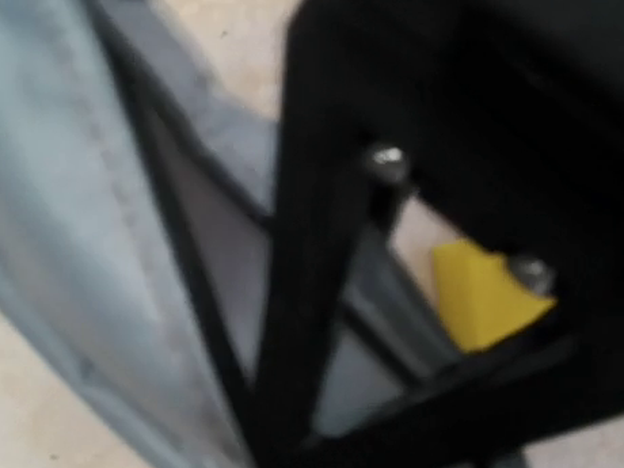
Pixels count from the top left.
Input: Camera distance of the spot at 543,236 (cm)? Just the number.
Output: 7.0
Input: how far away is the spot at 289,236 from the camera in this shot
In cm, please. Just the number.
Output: 9.3
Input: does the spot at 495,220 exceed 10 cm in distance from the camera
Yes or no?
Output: no
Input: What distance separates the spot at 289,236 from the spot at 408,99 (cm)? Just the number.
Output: 2.8
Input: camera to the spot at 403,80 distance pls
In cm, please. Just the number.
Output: 7.3
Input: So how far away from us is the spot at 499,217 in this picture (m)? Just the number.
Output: 0.073
